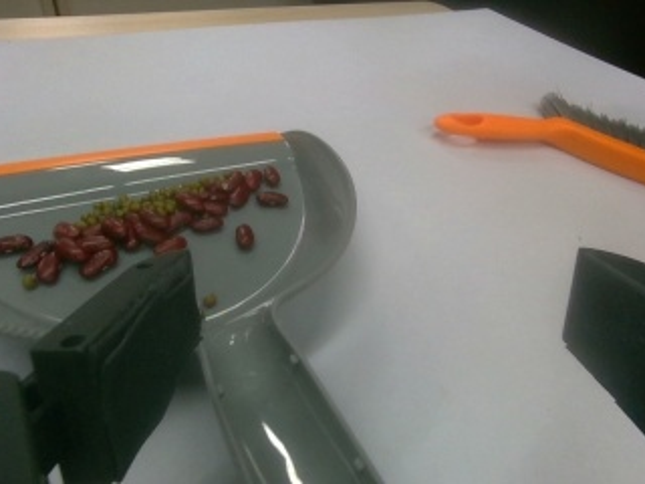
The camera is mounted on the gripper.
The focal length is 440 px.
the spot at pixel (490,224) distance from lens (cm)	24.8
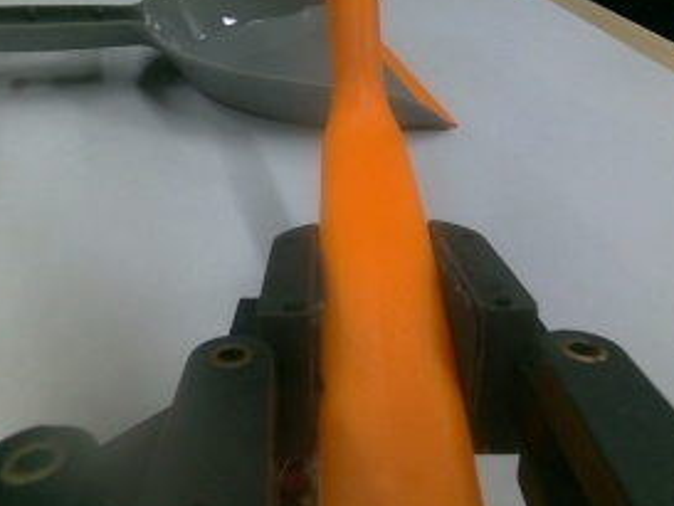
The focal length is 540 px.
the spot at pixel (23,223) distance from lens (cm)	20.2
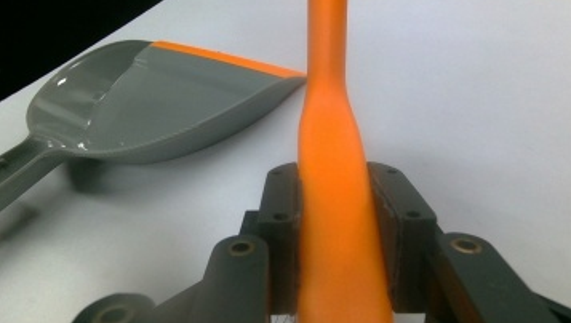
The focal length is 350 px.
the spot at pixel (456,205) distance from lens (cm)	16.1
